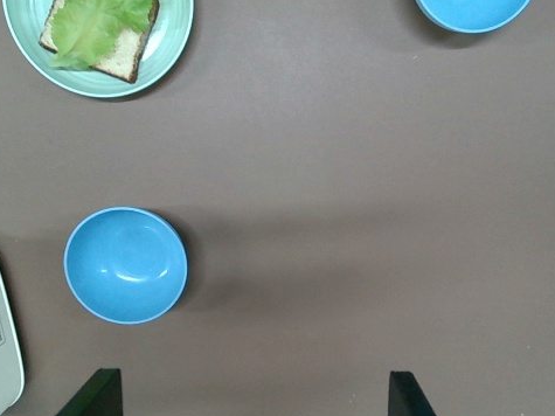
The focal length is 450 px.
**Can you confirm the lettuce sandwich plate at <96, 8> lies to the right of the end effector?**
No.

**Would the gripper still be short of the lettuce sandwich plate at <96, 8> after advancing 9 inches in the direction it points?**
Yes.

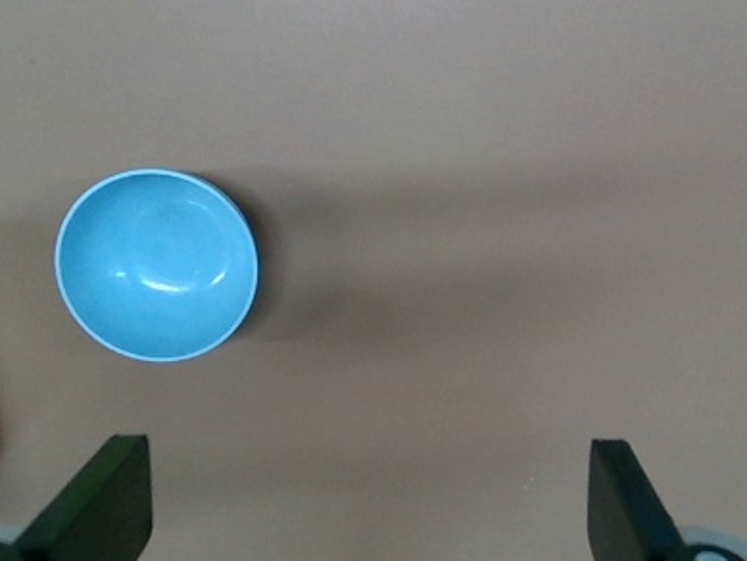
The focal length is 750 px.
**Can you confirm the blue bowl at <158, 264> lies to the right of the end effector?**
No.

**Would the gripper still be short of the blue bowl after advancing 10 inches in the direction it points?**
Yes.

